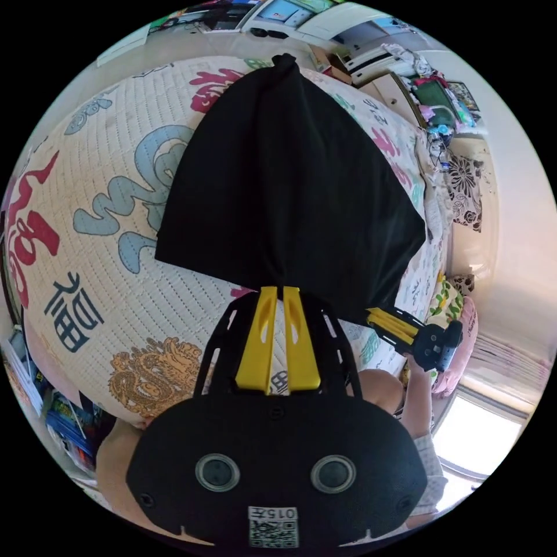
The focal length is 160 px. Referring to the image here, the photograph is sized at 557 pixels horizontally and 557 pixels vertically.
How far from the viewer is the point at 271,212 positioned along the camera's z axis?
186 millimetres

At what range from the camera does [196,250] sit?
15.7cm

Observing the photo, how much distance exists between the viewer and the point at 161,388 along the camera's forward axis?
6.21 inches

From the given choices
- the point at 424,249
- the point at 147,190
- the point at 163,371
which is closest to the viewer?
the point at 147,190

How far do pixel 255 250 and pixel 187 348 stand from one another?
0.486 ft

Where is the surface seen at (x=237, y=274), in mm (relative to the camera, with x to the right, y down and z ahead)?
(-49, -10, 185)

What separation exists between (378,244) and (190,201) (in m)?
0.337

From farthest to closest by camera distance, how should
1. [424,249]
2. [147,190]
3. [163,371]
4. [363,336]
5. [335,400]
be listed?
[424,249] → [363,336] → [163,371] → [147,190] → [335,400]

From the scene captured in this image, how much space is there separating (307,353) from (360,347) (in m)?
0.348

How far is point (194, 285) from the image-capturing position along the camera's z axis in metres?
0.165

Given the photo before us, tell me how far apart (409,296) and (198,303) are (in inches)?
26.59

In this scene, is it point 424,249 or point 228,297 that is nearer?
point 228,297

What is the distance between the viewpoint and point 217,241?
16.6 centimetres

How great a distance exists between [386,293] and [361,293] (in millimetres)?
104

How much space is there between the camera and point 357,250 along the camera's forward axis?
263 mm

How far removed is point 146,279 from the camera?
139 mm

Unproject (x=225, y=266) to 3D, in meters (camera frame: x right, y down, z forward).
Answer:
(-0.061, -0.019, 0.175)

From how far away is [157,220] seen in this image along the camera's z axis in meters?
0.134

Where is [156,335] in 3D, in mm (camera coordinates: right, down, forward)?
(-144, 60, 152)

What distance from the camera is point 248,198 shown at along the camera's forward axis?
17.1 cm

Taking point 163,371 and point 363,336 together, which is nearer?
point 163,371

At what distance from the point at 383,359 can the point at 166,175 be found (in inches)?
28.61

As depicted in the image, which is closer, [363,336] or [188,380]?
[188,380]
